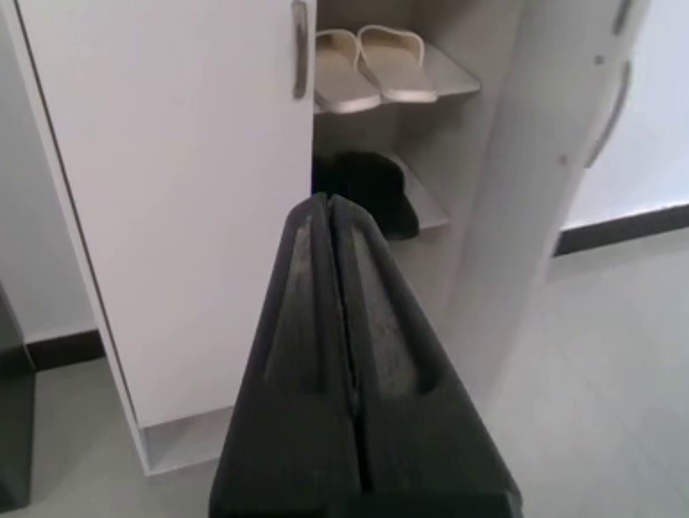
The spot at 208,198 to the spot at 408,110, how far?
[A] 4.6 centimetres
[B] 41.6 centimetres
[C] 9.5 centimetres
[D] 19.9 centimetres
B

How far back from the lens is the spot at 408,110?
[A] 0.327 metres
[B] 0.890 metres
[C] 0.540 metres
B

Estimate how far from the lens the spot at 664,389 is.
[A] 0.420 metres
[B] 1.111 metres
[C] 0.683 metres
B

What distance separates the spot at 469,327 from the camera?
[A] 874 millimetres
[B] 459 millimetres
A

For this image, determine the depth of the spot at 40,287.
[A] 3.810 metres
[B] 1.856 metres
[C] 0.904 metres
C

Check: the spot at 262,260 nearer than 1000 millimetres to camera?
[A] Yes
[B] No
A

